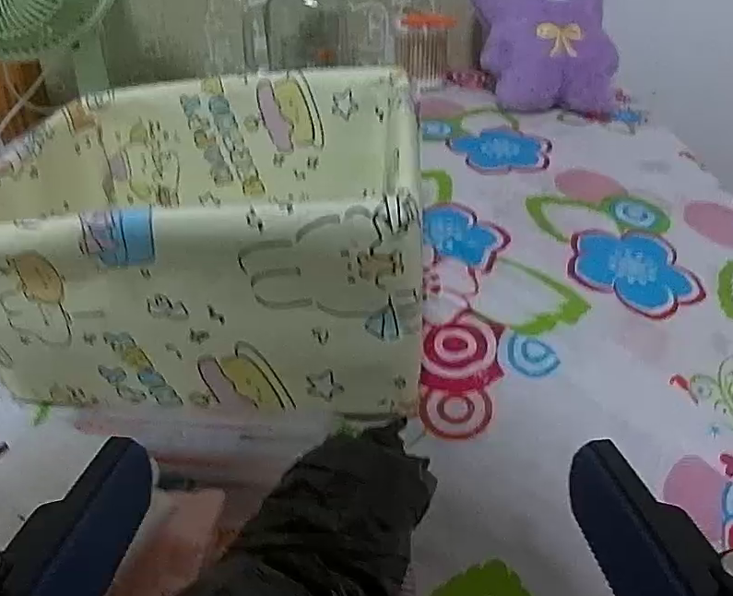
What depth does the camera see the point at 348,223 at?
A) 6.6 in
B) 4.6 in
A
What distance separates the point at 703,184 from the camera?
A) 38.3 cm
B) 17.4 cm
A
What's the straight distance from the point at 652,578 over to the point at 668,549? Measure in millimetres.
5 mm.
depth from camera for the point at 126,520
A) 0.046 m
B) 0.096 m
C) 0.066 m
B
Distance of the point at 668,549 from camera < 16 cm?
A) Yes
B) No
A
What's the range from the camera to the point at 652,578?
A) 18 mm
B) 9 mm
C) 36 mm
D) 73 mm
D
